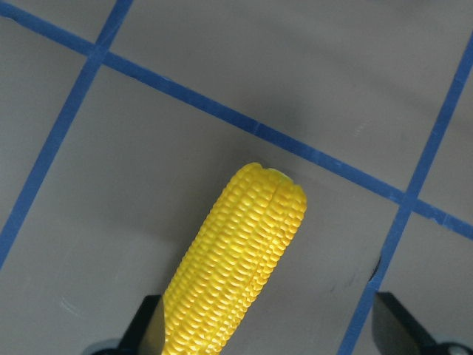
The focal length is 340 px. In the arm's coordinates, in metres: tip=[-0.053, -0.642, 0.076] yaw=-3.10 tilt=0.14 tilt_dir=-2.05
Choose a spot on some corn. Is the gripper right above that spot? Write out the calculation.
Corn: at (248, 228)
Where the gripper would land: (256, 282)
Offset right in the image: about -0.005 m
Offset up in the image: about 0.031 m
Image right, in the arm's axes = (cos(yaw), sin(yaw)) = (cos(-3.10), sin(-3.10)) = (-0.999, -0.042)
Image up, in the arm's axes = (-sin(yaw), cos(yaw)) = (0.042, -0.999)
Move = offset right * image right + offset up * image up = -0.005 * (-0.999, -0.042) + 0.031 * (0.042, -0.999) = (0.006, -0.031) m
Goal = tip + move = (-0.053, -0.642) + (0.006, -0.031) = (-0.047, -0.673) m
Distance to move = sqrt(0.006^2 + (-0.031)^2) = 0.032 m
Lined up (within 0.02 m)? 0.032 >= 0.02, so no
